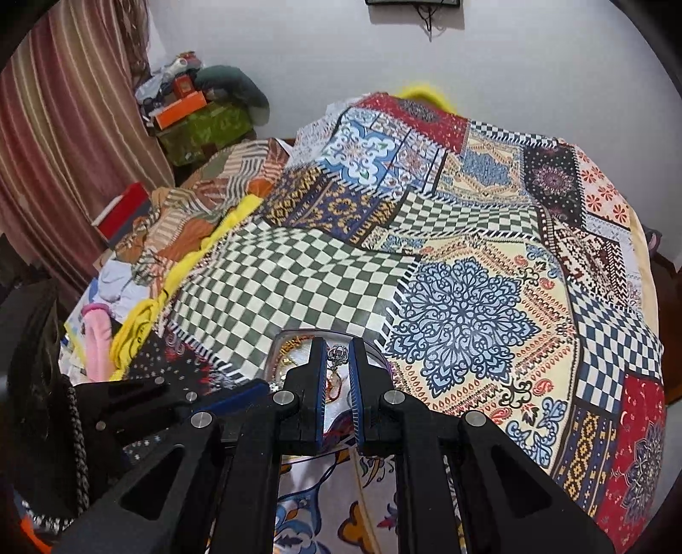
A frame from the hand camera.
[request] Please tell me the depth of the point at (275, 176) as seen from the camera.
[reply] 0.808 m.
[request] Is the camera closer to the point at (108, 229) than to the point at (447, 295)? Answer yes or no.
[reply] No.
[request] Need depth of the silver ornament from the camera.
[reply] 0.198 m.
